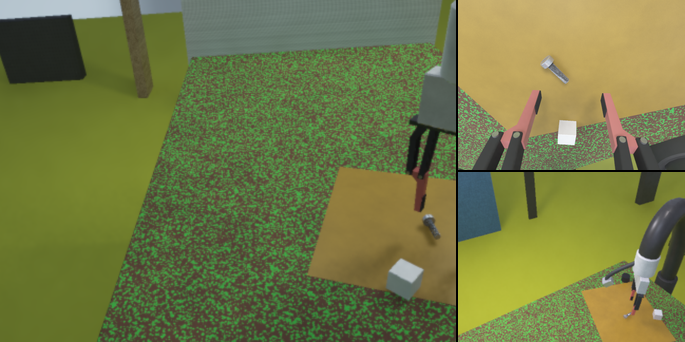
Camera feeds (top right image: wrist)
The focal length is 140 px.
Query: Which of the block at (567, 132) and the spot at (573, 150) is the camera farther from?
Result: The spot at (573, 150)
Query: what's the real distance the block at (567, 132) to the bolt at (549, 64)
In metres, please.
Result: 0.112 metres
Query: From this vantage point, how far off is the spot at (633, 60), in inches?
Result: 6.2 inches
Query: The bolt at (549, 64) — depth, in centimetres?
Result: 14.7 centimetres
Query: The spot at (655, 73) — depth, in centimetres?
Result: 16.8 centimetres
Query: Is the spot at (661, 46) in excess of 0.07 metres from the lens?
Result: Yes
